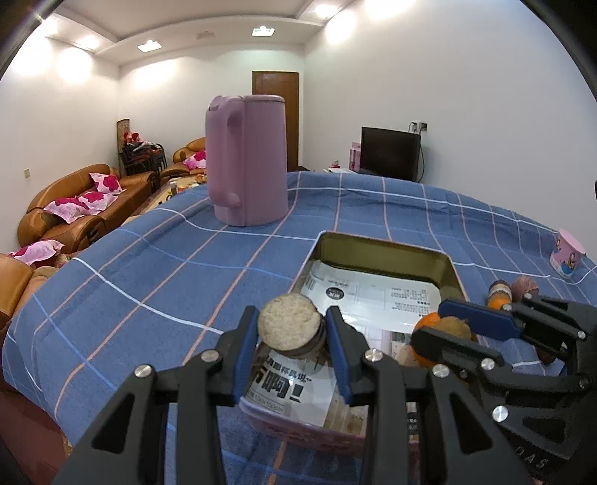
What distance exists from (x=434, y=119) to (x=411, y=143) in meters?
0.286

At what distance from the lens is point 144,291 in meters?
0.215

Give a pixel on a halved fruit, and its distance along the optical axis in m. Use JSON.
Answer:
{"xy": [289, 327], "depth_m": 0.108}

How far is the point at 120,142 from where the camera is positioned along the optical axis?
2859mm

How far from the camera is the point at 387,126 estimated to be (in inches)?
69.79

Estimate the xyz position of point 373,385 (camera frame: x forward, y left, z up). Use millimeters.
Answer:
(66, -28, -45)

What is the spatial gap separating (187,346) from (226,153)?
9.32 inches

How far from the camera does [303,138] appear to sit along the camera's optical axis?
410.0cm

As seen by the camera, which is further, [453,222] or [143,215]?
[453,222]

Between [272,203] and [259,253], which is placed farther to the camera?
[272,203]

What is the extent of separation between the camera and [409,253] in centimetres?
22.9

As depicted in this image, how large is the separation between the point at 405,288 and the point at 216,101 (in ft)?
1.065

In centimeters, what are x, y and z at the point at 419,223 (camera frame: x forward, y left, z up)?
(37.9, -24.0, 5.9)

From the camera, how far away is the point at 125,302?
194mm

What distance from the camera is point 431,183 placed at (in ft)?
4.712

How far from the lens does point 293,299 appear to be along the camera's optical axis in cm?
11.7

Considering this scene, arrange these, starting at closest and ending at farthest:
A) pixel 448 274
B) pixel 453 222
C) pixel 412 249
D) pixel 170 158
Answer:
pixel 448 274, pixel 412 249, pixel 453 222, pixel 170 158

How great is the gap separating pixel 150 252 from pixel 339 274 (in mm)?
253
